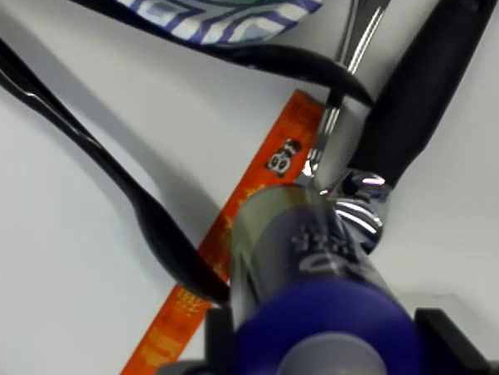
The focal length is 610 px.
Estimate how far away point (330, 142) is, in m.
0.355
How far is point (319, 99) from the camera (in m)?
0.349
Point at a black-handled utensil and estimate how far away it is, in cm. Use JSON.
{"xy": [407, 112], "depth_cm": 31.9}
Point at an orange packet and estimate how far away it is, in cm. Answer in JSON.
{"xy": [274, 168], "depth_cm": 35.9}
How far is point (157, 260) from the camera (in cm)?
38.9
